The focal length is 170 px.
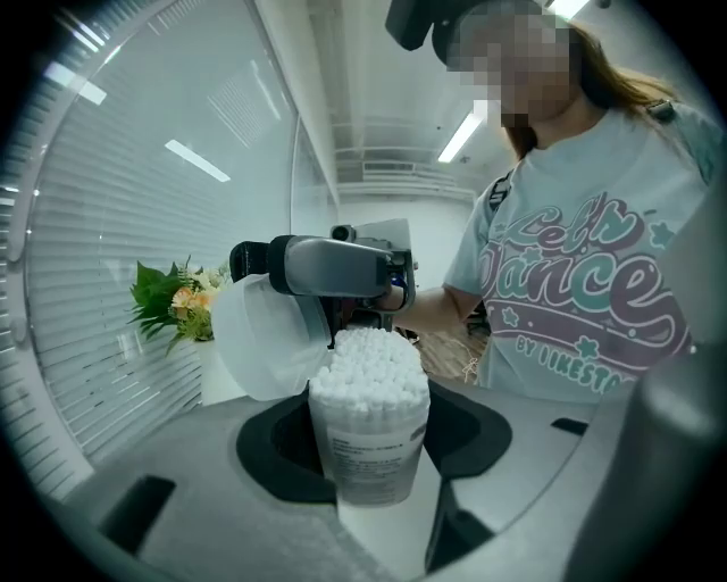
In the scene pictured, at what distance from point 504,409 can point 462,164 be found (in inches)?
146.34

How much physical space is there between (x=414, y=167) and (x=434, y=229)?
1.28m

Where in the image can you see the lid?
[262,335]

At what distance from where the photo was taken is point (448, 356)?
2.00 metres

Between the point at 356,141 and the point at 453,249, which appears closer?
the point at 356,141

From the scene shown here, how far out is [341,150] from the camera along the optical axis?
2.42 meters

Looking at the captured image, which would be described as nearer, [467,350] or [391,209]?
[467,350]

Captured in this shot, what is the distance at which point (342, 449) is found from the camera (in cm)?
6.2

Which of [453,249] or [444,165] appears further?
[453,249]

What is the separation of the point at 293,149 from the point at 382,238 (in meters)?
1.28

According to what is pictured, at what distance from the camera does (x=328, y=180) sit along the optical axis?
6.829ft

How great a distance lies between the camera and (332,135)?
6.994ft

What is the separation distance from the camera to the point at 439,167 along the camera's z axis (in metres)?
2.63

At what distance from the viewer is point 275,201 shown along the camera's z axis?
29.94 inches

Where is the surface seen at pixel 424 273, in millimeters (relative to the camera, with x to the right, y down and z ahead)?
(1098, -378, 3305)

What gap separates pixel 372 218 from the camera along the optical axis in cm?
324.3

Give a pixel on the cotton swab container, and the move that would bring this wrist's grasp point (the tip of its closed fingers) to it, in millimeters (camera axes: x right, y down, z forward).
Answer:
(369, 449), offset (-8, 16, -50)

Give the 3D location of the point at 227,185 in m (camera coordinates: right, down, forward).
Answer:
(-0.474, -0.358, 0.422)

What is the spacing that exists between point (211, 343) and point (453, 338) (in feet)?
9.60
